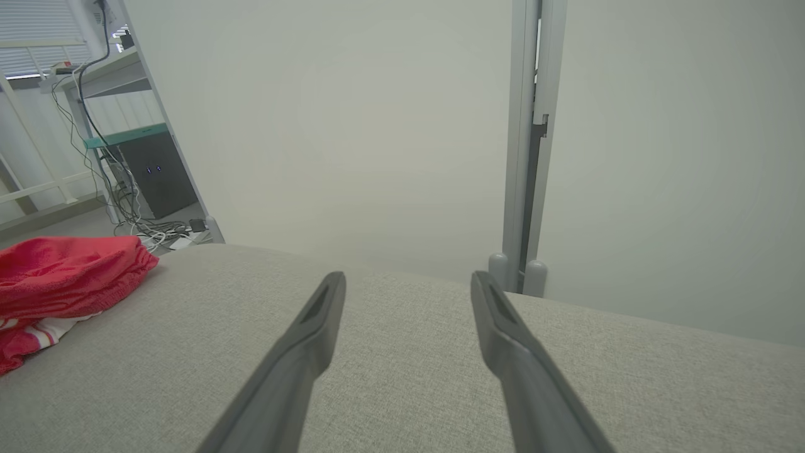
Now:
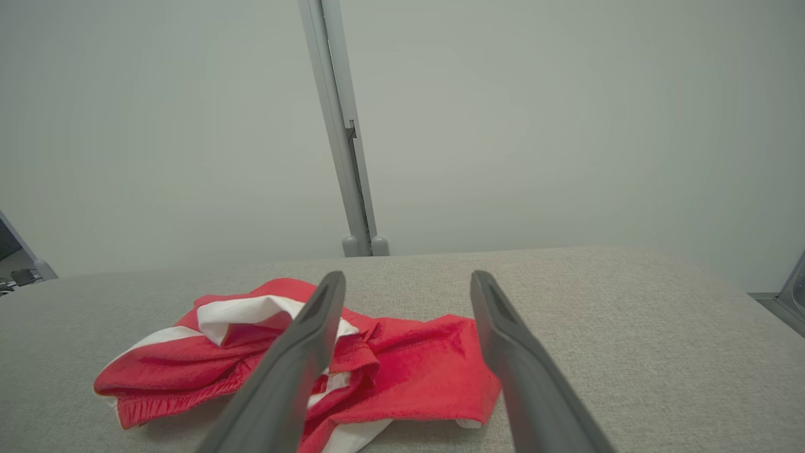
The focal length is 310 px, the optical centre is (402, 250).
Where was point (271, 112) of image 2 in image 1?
[447, 100]
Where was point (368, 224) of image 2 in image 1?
[529, 243]
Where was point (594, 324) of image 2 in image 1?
out of view
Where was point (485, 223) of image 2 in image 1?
[705, 276]
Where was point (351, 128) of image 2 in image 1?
[541, 125]
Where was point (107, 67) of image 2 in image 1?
[294, 43]
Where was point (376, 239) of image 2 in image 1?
[533, 263]
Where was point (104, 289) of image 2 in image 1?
[258, 270]
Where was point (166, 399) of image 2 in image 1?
out of view
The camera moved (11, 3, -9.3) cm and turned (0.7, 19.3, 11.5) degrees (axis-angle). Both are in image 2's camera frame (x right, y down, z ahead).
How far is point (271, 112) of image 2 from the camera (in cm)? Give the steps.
Match in image 1: (447, 100)
Lens distortion: small
Corrected for the turn = (447, 100) rotated by (-0.7, -19.3, -11.5) degrees = (311, 106)
Disparity in x = 311 − 271 = 40 px
Pixels from centre = 311 − 402 = -91 px
Depth = (focal length × move right − pixels from centre × move ahead) ÷ disparity = (310 × 11 − (-91) × (-9.3)) ÷ 40 = (3410 − 846.3) ÷ 40 = 2563.7 ÷ 40 = 64.1 cm
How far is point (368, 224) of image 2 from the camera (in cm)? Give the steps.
Match in image 1: (529, 243)
Lens distortion: small
Corrected for the turn = (529, 243) rotated by (-0.7, -19.3, -11.5) degrees = (416, 234)
Disparity in x = 416 − 368 = 48 px
Pixels from centre = 416 − 402 = 14 px
Depth = (focal length × move right − pixels from centre × move ahead) ÷ disparity = (310 × 11 − 14 × (-9.3)) ÷ 48 = (3410 − (-130.2)) ÷ 48 = 3540.2 ÷ 48 = 73.8 cm
